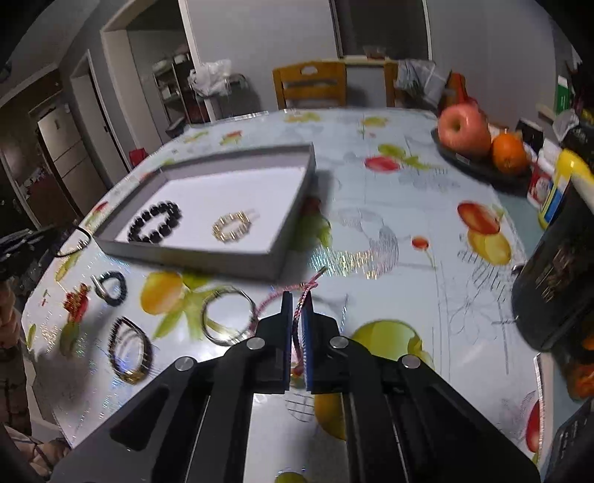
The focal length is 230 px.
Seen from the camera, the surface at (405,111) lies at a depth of 19.3 inches.
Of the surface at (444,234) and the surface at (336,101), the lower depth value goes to the surface at (444,234).
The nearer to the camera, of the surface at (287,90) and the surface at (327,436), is the surface at (327,436).
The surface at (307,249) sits 8.1 inches from the camera.
